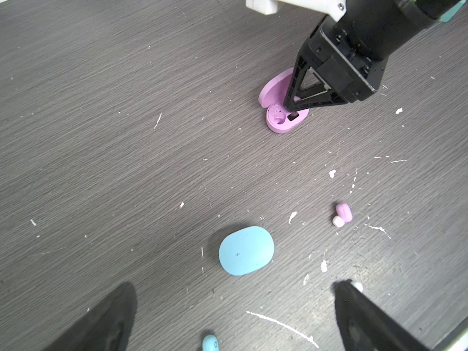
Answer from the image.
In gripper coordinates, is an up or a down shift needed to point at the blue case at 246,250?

down

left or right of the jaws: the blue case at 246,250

right

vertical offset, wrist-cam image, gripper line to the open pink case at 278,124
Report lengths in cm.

up by 2.5cm

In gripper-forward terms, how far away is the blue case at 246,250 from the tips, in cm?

9.4cm

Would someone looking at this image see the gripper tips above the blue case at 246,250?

no

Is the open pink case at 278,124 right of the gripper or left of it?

right

